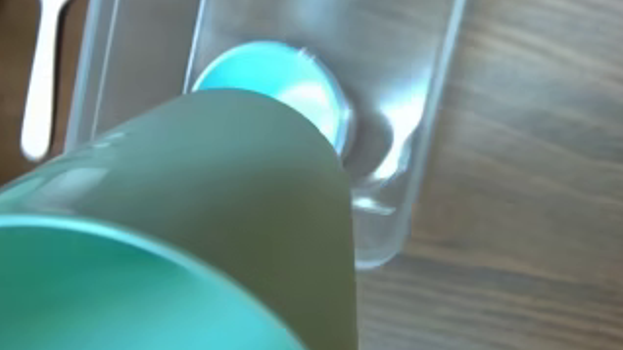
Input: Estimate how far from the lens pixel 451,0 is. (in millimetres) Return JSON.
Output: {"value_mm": 381}
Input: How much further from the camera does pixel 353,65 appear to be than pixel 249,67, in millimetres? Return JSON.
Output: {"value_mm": 113}
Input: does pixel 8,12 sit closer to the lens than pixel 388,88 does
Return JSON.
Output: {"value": false}
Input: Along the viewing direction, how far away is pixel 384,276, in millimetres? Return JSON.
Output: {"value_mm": 402}
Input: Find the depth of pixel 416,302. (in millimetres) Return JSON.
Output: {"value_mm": 398}
